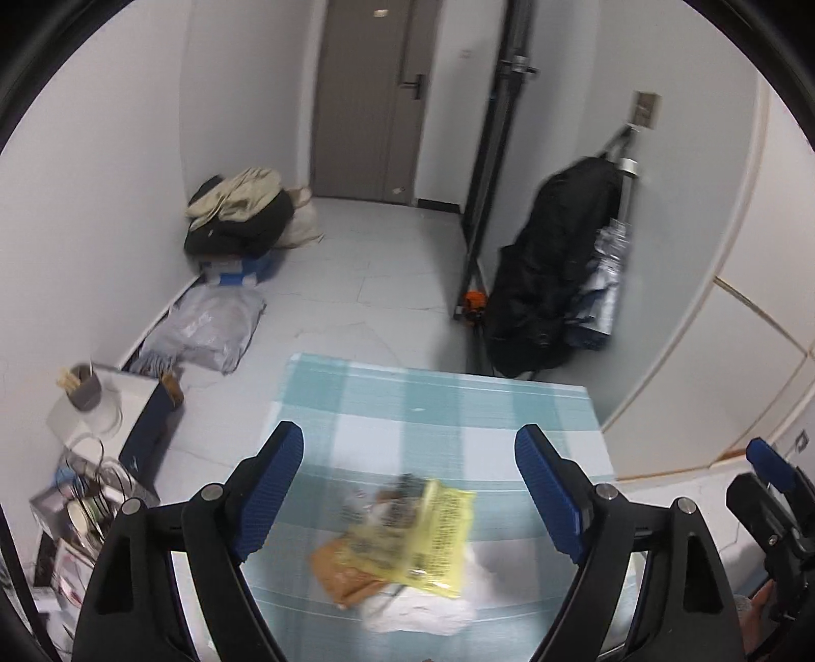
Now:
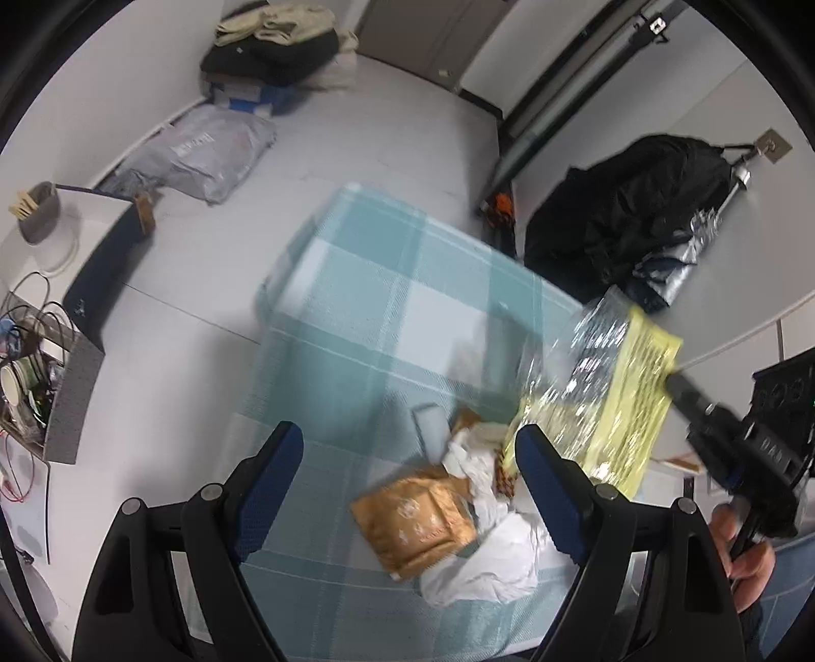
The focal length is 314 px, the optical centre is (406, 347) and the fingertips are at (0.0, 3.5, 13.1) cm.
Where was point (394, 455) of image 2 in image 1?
[336, 527]
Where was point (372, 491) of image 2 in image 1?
[322, 550]
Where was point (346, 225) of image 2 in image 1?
[291, 387]
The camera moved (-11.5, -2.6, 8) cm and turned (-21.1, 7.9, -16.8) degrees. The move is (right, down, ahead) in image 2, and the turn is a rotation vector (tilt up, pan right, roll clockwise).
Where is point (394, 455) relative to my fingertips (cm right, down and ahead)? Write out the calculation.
Same point in image 1: (336, 527)
Lens distortion: too large to triangulate
Depth by eye ≈ 17.0 cm
Right of the camera ≈ -0.7 cm
Down from the camera ≈ 6.1 cm
Offset = (right, down, depth) - fingertips = (-0.7, 6.1, 17.0) - (0.0, 3.5, 13.1) = (-0.7, 2.6, 3.9) cm
Would the fingertips close on that exact spot? no
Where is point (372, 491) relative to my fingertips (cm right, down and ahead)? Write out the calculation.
Same point in image 1: (322, 550)
Lens distortion: too large to triangulate
Depth by eye ≈ 15.7 cm
Right of the camera ≈ -1.9 cm
Down from the camera ≈ 7.8 cm
Offset = (right, down, depth) - fingertips = (-1.9, 7.8, 15.7) - (0.0, 3.5, 13.1) = (-1.9, 4.3, 2.6) cm
Would the fingertips close on that exact spot? no
